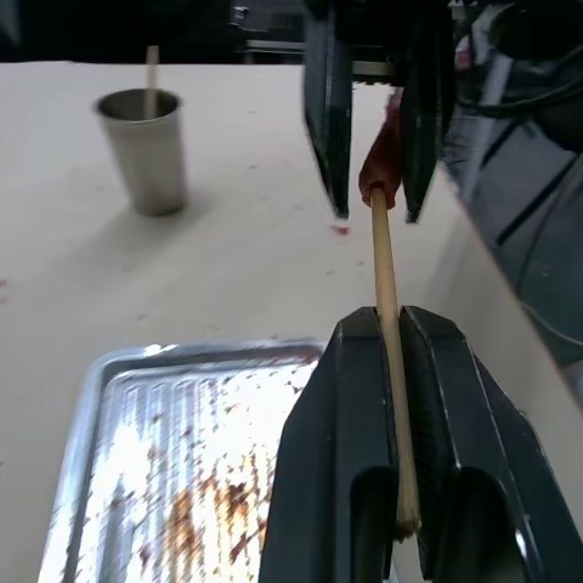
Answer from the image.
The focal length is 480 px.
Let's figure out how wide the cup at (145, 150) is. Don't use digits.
five centimetres
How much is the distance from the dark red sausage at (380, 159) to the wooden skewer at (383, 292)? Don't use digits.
five centimetres
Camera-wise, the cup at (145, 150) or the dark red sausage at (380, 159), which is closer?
the dark red sausage
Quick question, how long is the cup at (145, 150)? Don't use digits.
ten centimetres
